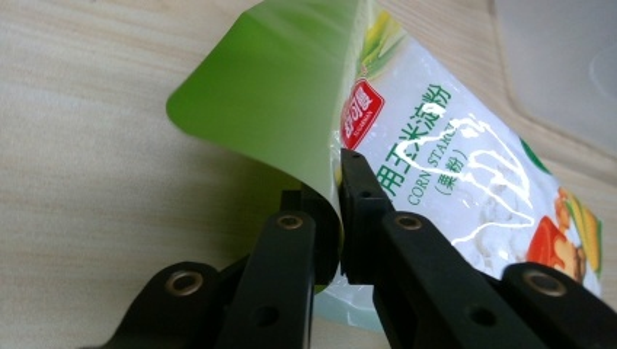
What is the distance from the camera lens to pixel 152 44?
12.0cm

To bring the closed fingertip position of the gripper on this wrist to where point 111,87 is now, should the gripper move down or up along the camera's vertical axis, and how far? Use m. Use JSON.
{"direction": "up", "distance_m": 0.032}

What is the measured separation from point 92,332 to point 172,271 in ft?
0.165

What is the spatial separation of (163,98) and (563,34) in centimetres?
26.4

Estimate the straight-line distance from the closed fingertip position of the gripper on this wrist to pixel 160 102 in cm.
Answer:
7.0

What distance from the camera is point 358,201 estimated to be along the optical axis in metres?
0.083

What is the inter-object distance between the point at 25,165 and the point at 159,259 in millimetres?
47

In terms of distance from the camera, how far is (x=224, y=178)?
0.394ft

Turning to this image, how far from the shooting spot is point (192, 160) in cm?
11.6

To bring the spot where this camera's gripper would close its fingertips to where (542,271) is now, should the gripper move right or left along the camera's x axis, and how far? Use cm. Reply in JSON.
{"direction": "right", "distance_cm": 3.7}

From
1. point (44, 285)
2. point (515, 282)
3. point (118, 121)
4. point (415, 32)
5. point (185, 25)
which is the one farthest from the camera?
point (415, 32)

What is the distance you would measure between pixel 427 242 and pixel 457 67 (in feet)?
0.654

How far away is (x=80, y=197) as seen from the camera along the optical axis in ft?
0.316

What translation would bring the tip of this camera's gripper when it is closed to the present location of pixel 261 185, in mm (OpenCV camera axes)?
(-28, 2, 9)

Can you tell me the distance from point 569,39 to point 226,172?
25.0cm

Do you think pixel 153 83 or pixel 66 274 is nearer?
pixel 66 274

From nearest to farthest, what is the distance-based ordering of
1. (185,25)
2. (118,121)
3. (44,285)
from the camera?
(44,285) < (118,121) < (185,25)

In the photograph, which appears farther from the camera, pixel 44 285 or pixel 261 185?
pixel 261 185

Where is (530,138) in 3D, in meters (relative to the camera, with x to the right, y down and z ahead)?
(0.177, -0.029, 0.251)

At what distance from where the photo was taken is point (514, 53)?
0.842ft

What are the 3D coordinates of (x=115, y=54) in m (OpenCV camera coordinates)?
(-0.069, -0.043, 0.112)

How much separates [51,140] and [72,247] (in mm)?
34

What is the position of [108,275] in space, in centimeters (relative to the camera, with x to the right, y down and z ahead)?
(-6.0, 3.0, 9.4)

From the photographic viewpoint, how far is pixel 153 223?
0.104 metres

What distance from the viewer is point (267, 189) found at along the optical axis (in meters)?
0.119

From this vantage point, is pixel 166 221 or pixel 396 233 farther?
pixel 166 221

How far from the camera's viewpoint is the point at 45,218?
0.297 feet
